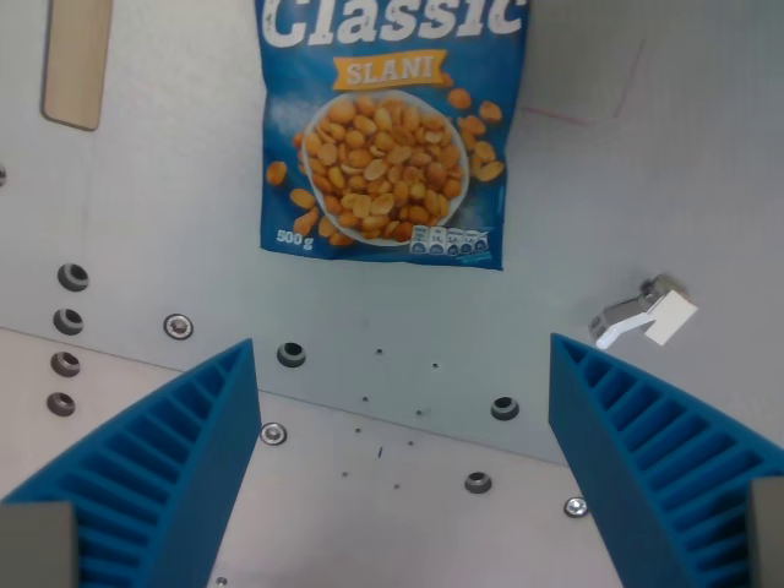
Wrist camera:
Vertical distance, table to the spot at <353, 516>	0 centimeters.
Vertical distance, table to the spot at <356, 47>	3 centimeters.
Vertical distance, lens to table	41 centimeters.
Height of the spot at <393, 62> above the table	4 centimeters.
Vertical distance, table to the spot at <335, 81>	3 centimeters.
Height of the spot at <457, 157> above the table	3 centimeters.
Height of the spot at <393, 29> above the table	4 centimeters.
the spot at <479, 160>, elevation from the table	4 centimeters.
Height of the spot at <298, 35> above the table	3 centimeters.
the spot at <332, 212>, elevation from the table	2 centimeters.
